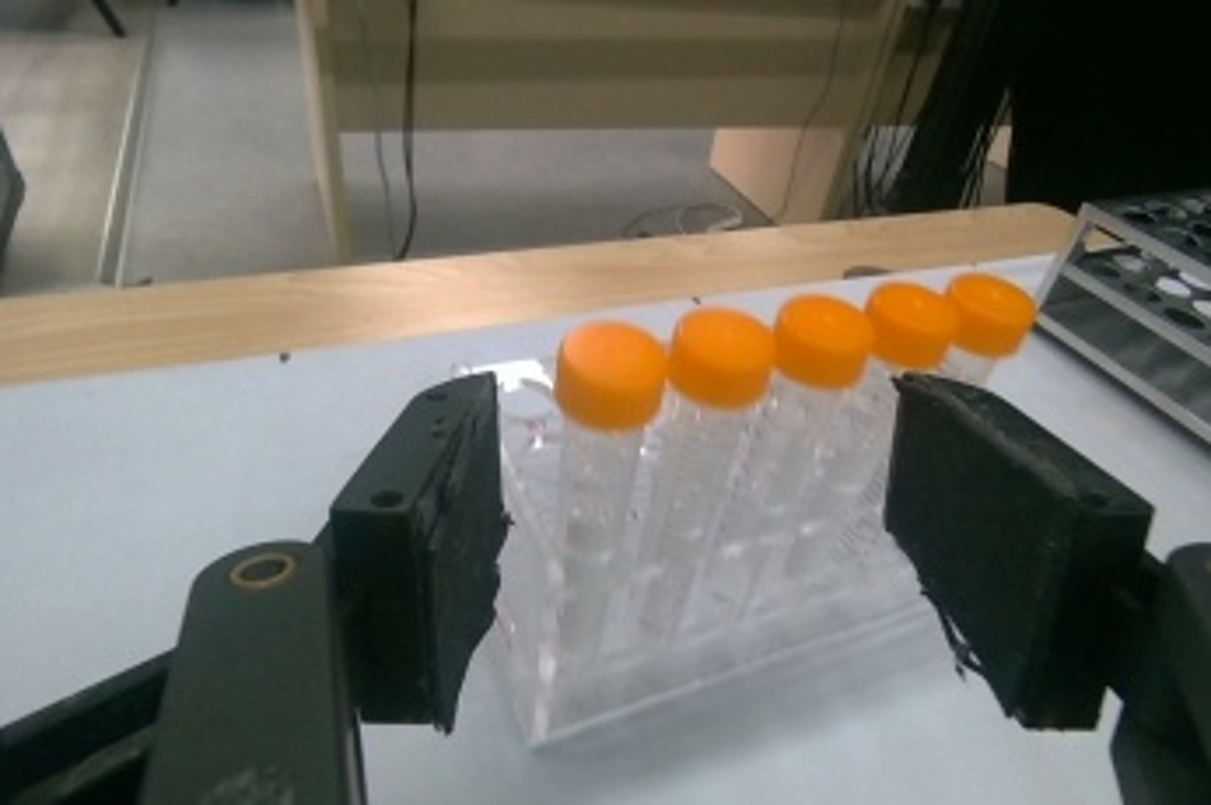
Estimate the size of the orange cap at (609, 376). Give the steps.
Actual size: about 2.1 cm
Edges: (558, 376), (663, 376)
Apparent size = 663 - 558 = 105 px
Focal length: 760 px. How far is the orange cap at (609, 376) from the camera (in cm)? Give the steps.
Depth = focal length * actual size / apparent size = 760 * 2.1 / 105 = 15.2 cm
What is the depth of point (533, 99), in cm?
143.7
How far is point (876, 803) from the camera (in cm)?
20.6
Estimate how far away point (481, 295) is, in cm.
41.0
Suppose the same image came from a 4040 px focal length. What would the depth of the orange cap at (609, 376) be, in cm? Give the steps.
Depth = focal length * actual size / apparent size = 4040 * 2.1 / 105 = 80.8 cm
